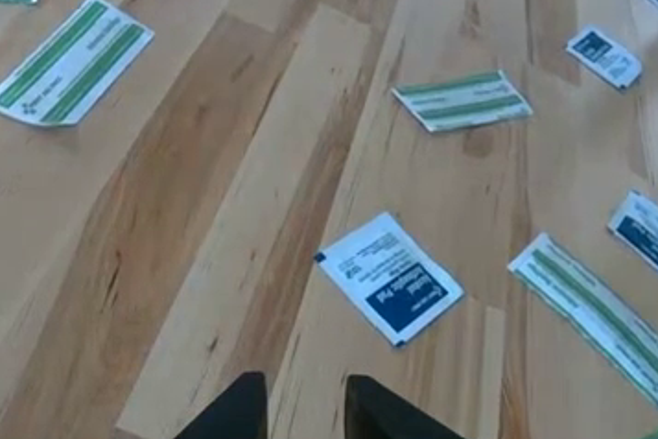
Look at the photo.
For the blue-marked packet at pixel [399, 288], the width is 2 inches.
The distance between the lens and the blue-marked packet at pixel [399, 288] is 10 inches.
